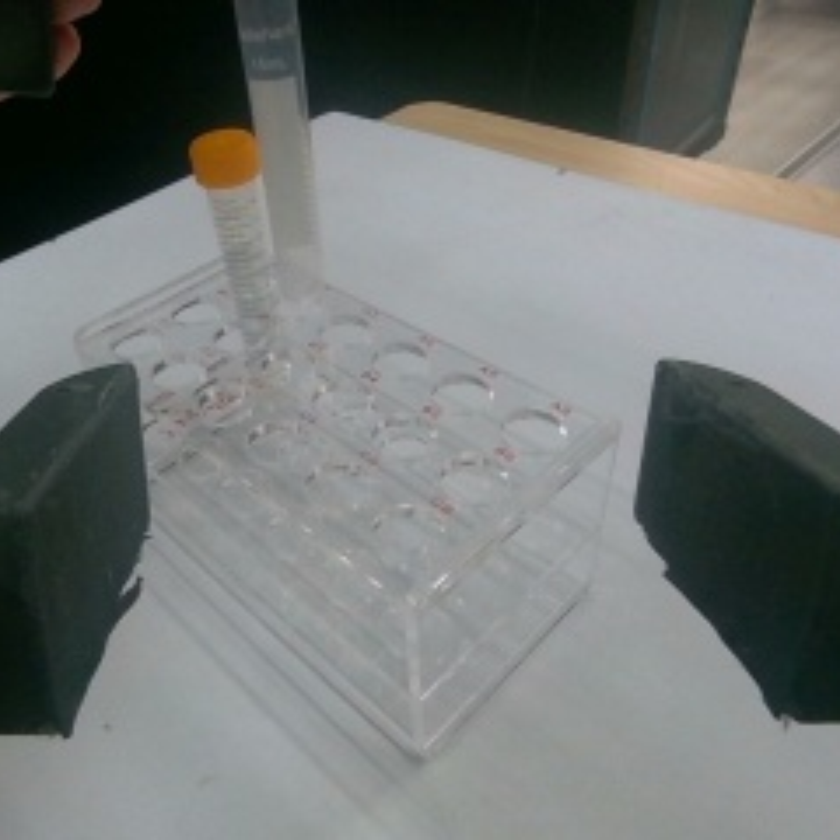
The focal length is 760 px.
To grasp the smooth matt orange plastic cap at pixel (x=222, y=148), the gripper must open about 2.1 cm.
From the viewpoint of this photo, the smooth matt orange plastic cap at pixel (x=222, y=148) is 23.2 cm away.
